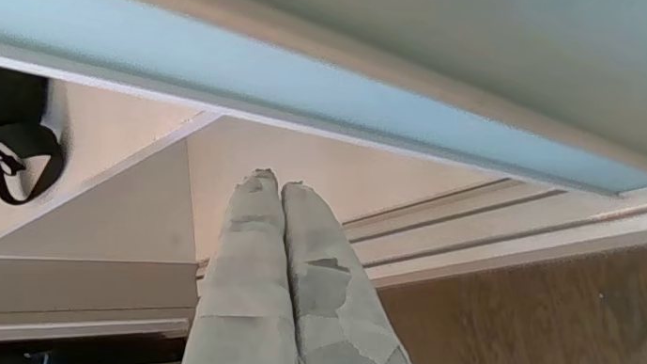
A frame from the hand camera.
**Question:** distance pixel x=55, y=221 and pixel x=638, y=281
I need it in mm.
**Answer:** Approximately 839 mm.

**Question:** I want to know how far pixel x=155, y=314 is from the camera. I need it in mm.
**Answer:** Approximately 1084 mm.

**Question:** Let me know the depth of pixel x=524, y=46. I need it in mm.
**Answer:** Approximately 212 mm.

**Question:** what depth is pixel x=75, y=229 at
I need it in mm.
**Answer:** Approximately 989 mm.

